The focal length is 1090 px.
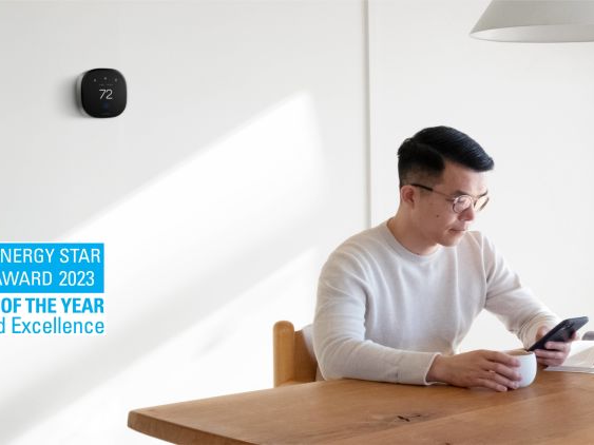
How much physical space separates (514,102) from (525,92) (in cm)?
7

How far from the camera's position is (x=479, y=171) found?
8.26 ft

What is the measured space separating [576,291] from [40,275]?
2.19m

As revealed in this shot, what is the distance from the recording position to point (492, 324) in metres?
4.29

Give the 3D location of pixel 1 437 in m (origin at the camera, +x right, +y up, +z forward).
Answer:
(-0.94, -0.68, 3.45)

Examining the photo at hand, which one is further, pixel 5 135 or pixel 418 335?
pixel 5 135

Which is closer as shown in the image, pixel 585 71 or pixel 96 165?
pixel 96 165

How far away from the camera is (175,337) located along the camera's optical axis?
12.2ft

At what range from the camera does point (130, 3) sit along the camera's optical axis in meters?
3.57

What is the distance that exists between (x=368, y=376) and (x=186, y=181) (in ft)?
5.21

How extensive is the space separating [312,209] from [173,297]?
61cm

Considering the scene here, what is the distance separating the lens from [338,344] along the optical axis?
235cm

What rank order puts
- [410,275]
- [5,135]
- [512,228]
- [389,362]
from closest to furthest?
[389,362] < [410,275] < [5,135] < [512,228]

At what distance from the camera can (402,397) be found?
6.76 ft

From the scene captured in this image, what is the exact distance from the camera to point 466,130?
4.17 meters

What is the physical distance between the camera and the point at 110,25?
354 centimetres

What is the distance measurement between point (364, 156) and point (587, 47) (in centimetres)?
109

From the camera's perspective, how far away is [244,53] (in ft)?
12.3

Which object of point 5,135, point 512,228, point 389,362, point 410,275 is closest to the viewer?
point 389,362

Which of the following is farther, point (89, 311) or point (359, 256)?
point (89, 311)

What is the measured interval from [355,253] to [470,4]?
1.86m

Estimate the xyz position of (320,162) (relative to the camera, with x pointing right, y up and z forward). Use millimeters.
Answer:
(84, 215, 3932)

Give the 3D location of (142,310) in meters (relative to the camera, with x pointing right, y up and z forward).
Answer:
(-0.52, -0.30, 3.66)
